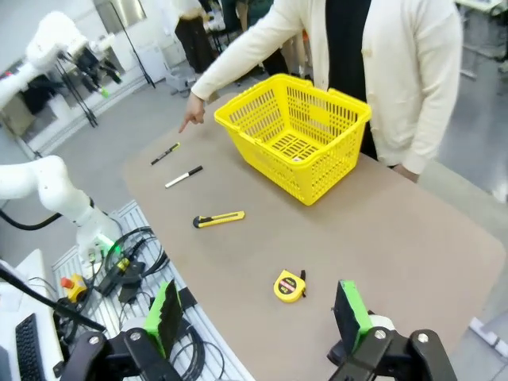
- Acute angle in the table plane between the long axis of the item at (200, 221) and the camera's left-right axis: 2°
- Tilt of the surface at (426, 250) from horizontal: 0°
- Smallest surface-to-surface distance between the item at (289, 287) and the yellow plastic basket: 0.151 meters
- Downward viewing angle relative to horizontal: 46°
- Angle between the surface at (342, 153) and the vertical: 10°
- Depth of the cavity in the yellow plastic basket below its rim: 0.182 meters
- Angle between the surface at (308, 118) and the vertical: 7°
